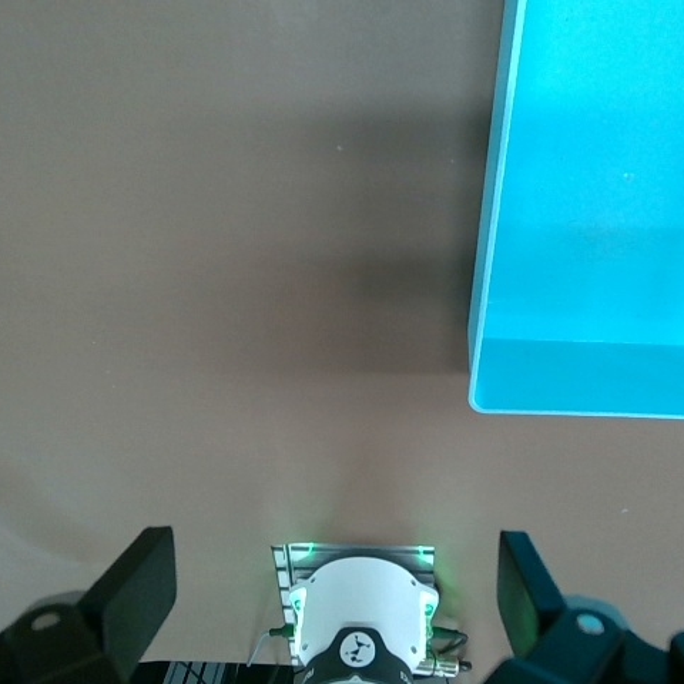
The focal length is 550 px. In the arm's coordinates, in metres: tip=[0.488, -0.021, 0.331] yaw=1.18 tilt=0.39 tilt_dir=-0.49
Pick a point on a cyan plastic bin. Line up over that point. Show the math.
Cyan plastic bin: at (651, 284)
Spot straight below the gripper: (376, 220)
Gap right in the image ≈ 0.239 m
Gap up in the image ≈ -0.056 m
Image right, in the arm's axes = (cos(yaw), sin(yaw)) = (cos(1.18), sin(1.18)) = (0.381, 0.925)
Image up, in the arm's axes = (-sin(yaw), cos(yaw)) = (-0.925, 0.381)
Move = gap right · image right + gap up · image up = 0.239 · (0.381, 0.925) + (-0.056) · (-0.925, 0.381) = (0.143, 0.200) m
Target = tip + move = (0.488, -0.021) + (0.143, 0.200) = (0.631, 0.179) m
Length of the move = √(0.143² + 0.200²) = 0.246 m
Lined up already (within 0.02 m)? 0.246 ≥ 0.02, so no
